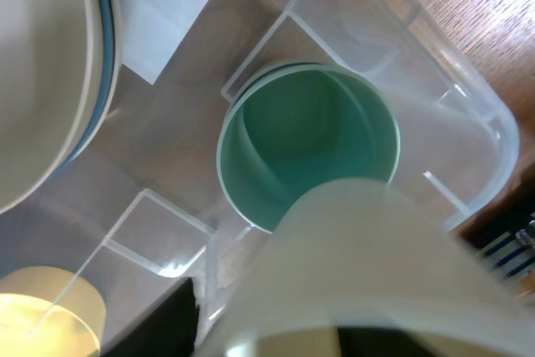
**The green cup vs. the white bowl at pixel (25,41) — which is nearer the gripper?**
the green cup

